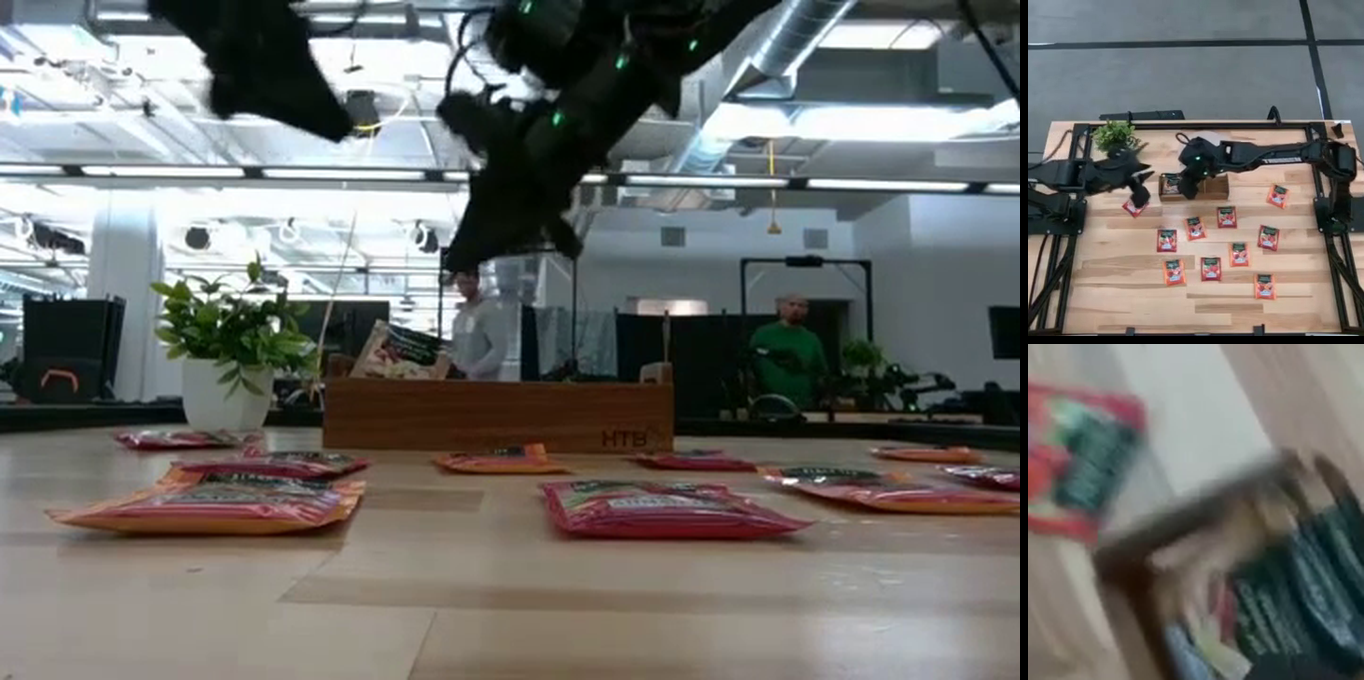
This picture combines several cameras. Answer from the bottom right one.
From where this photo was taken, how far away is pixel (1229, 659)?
The distance from the camera to pixel (1229, 659) is 18.4cm.
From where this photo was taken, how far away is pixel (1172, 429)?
The distance from the camera to pixel (1172, 429) is 29.4cm.
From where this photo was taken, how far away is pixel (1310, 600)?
The distance from the camera to pixel (1310, 600) is 17.6cm.
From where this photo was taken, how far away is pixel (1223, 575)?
The distance from the camera to pixel (1223, 575) is 18.3cm.
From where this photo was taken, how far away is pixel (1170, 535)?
The distance from the camera to pixel (1170, 535) is 19.9cm.
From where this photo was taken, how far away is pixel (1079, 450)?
The distance from the camera to pixel (1079, 450) is 29.4cm.
